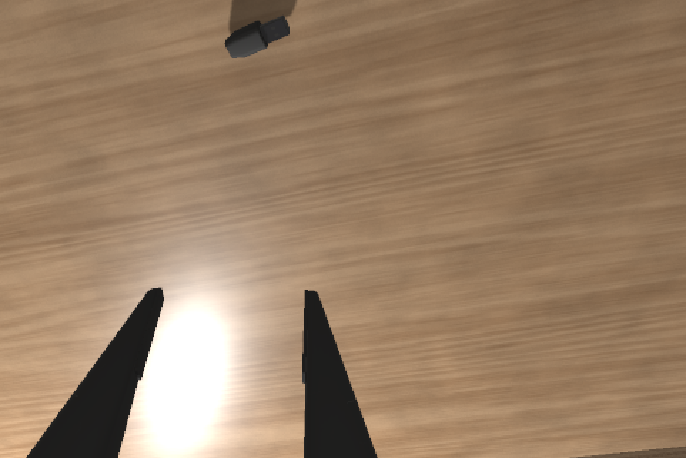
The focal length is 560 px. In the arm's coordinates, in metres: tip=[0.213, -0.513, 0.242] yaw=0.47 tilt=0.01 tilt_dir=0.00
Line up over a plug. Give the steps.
Plug: at (256, 37)
Spot straight below the gripper: (271, 36)
Offset right in the image ≈ -0.008 m
Offset up in the image ≈ 0.000 m
Image right, in the arm's axes = (cos(yaw), sin(yaw)) = (cos(0.47), sin(0.47)) = (0.892, 0.453)
Image up, in the arm's axes = (-sin(yaw), cos(yaw)) = (-0.453, 0.892)
Move = offset right · image right + offset up · image up = -0.008 · (0.892, 0.453) + 0.000 · (-0.453, 0.892) = (-0.007, -0.004) m
New position = tip + move = (0.213, -0.513) + (-0.007, -0.004) = (0.206, -0.517) m
Distance to move = √((-0.007)² + (-0.004)²) = 0.008 m
Lined up before the move (within 0.02 m)? 0.008 < 0.02, so yes
